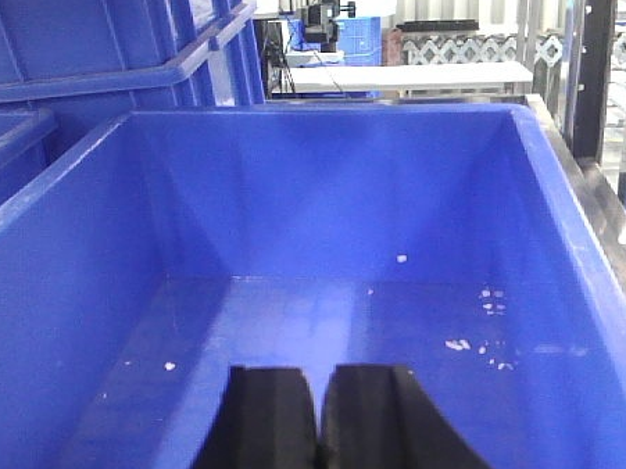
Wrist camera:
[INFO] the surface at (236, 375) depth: 10.7 centimeters
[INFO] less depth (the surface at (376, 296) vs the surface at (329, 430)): the surface at (329, 430)
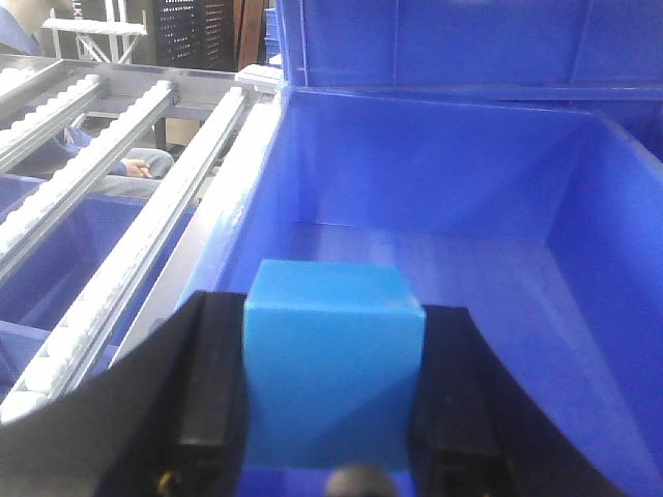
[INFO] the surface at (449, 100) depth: 56.2 centimeters
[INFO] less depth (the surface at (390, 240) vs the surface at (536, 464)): the surface at (536, 464)
